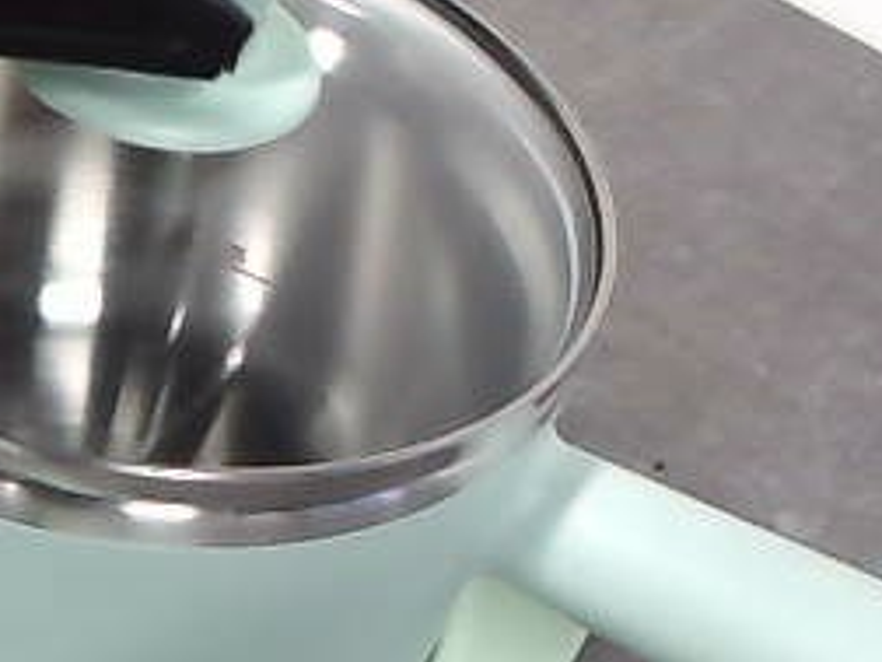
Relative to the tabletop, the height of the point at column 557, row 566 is 4.2 inches.
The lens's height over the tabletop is 11.6 inches.
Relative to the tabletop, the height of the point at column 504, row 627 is 2.2 inches.
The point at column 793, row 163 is 0.0 inches above the tabletop.
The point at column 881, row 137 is 0.0 inches above the tabletop.
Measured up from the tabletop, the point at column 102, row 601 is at 4.7 inches.
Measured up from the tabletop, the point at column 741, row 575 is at 4.7 inches.
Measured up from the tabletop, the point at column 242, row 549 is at 5.2 inches.
